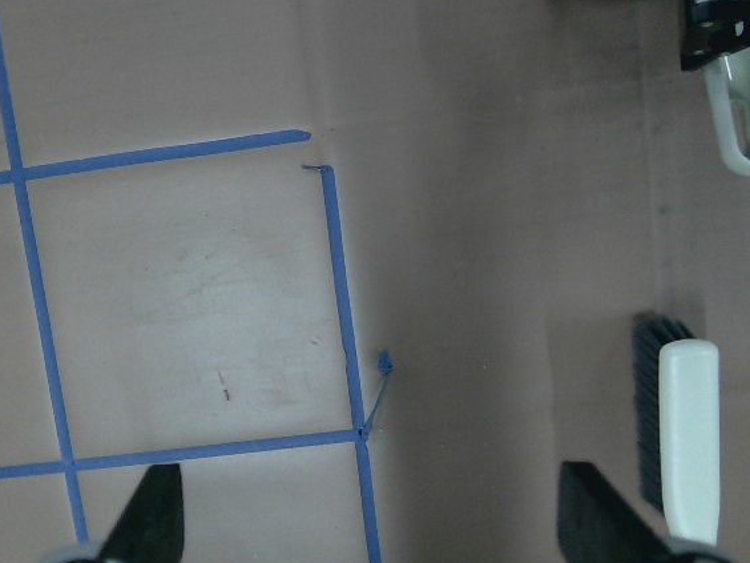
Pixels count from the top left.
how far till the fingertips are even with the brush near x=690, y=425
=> The brush near x=690, y=425 is 25.4 centimeters ahead.
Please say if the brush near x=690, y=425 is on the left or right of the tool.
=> That's right.
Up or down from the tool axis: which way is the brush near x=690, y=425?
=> Go down.
